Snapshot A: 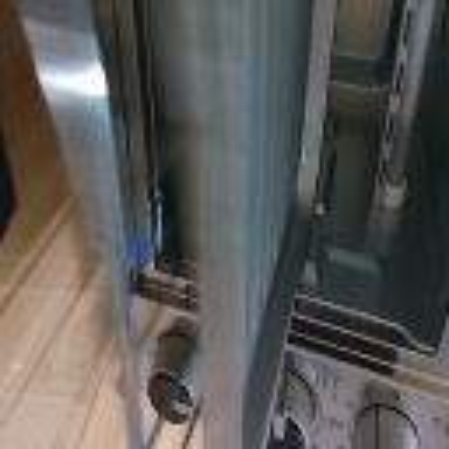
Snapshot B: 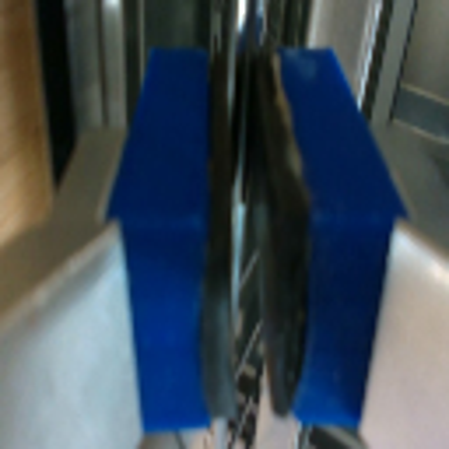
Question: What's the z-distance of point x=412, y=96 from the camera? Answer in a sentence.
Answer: In this image, the depth of point x=412, y=96 is roughly 32 centimetres.

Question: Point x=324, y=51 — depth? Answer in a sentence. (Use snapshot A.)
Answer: From where the picture was taken, point x=324, y=51 is about 26 centimetres away.

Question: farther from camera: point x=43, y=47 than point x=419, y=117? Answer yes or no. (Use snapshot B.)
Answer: No.

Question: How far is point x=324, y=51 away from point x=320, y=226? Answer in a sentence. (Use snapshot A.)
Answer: Point x=324, y=51 and point x=320, y=226 are 9 centimetres apart.

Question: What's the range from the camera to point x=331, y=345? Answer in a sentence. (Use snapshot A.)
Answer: The distance from the camera to point x=331, y=345 comes out to 25 centimetres.

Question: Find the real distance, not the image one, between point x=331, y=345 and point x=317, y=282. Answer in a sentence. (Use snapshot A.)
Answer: The direct distance between point x=331, y=345 and point x=317, y=282 works out to 3 centimetres.

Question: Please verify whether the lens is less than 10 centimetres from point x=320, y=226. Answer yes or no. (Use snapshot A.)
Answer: No.

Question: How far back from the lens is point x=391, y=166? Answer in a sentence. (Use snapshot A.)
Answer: Point x=391, y=166 has a depth from the camera of 31 centimetres.

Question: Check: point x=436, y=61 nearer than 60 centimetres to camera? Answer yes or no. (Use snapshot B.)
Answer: Yes.

